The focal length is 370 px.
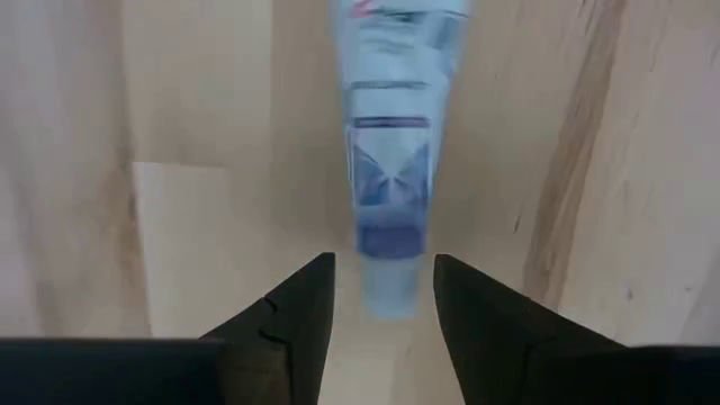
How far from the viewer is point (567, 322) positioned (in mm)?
66

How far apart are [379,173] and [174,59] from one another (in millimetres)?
71

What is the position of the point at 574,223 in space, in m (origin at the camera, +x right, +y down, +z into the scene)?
(0.066, 0.006, 0.111)

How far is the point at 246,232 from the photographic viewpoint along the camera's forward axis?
0.394 feet

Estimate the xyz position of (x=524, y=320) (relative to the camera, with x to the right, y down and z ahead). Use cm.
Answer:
(3.1, 2.1, 6.6)

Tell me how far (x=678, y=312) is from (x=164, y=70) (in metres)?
0.177

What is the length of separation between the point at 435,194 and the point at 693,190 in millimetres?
74

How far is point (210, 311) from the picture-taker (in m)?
0.130

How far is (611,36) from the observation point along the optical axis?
0.096 metres

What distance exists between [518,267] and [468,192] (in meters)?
0.030

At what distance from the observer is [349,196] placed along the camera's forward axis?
0.374 feet

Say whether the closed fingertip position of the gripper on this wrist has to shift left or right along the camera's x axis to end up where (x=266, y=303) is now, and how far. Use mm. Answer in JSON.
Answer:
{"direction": "left", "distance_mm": 29}

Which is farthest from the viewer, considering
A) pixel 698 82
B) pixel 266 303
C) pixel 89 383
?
pixel 698 82

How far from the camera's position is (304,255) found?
12.1 centimetres

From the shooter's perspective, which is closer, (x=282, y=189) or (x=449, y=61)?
(x=449, y=61)

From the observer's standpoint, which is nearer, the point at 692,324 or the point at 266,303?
the point at 266,303

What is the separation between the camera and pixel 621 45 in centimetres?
9.6

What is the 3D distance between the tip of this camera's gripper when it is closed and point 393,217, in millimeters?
21

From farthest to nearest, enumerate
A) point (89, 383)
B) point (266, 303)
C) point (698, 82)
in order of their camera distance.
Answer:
point (698, 82) > point (266, 303) > point (89, 383)

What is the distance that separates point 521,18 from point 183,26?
0.093 m

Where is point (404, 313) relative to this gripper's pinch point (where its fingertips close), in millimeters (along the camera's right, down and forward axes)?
(5, 17, 11)

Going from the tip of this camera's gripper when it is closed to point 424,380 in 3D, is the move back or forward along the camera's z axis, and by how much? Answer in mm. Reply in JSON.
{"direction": "forward", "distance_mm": 22}

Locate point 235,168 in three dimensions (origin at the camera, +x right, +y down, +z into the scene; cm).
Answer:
(-3.8, -1.1, 11.4)

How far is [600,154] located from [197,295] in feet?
0.450

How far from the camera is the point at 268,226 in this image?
0.119m

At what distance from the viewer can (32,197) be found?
12.3 cm
